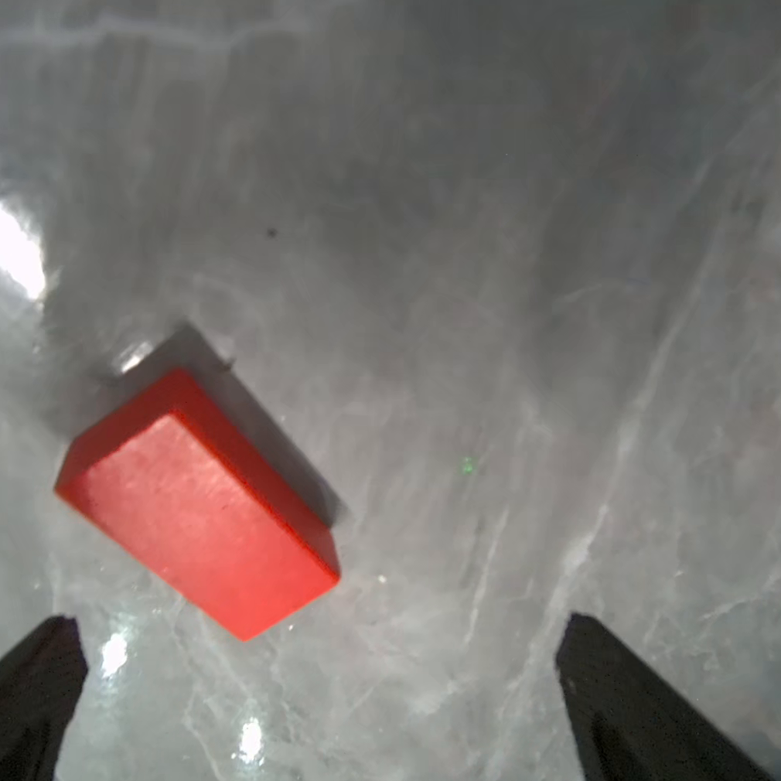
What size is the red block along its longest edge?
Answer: around 6.1 centimetres
